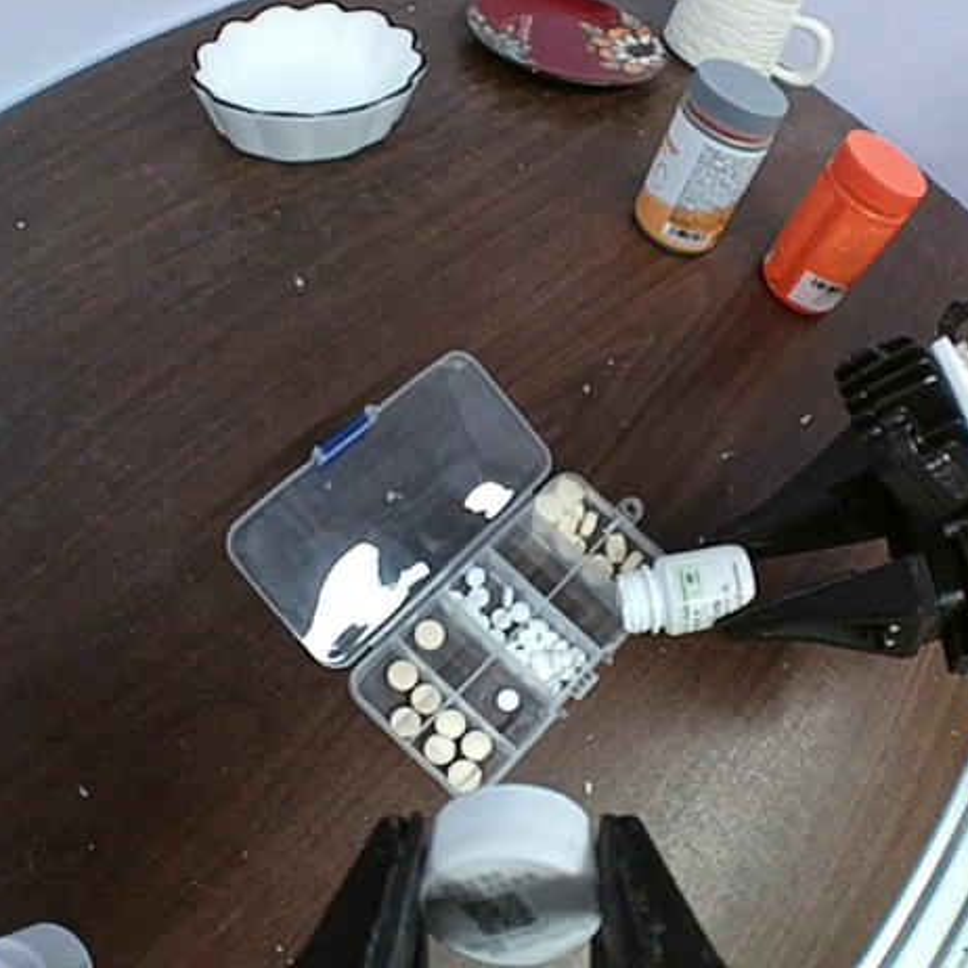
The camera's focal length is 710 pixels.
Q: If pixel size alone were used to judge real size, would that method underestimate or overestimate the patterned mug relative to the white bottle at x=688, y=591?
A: underestimate
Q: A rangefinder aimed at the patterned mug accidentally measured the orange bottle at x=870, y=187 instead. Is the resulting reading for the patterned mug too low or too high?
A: too low
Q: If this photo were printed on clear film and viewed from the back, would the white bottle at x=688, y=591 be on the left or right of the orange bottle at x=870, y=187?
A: right
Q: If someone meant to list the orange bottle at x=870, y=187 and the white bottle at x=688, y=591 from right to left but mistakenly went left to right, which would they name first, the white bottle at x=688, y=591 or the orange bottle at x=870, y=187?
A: the white bottle
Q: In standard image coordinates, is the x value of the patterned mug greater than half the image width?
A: yes
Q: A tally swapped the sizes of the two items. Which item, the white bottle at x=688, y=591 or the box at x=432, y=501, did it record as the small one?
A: the box
